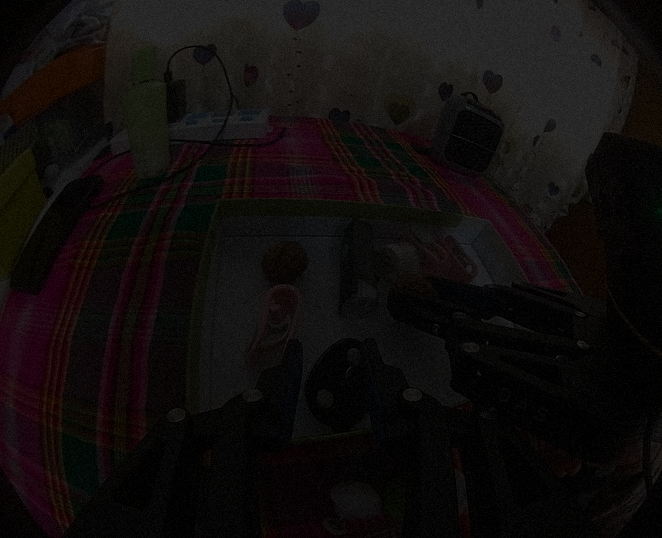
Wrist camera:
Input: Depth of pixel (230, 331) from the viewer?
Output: 13.9 centimetres
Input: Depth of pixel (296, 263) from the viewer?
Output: 15.2 centimetres
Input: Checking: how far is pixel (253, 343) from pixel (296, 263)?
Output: 5.4 centimetres
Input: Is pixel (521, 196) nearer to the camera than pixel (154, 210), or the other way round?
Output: pixel (154, 210)
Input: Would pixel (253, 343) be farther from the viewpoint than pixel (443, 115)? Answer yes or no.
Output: no
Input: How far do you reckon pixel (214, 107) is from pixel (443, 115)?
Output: 42.3 centimetres
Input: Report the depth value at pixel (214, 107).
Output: 37.9 centimetres
